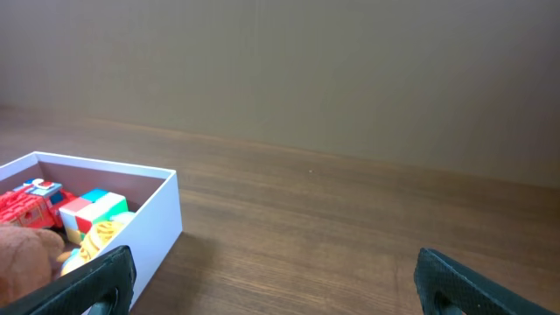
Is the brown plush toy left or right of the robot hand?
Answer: Left.
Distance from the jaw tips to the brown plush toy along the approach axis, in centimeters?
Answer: 11 cm.
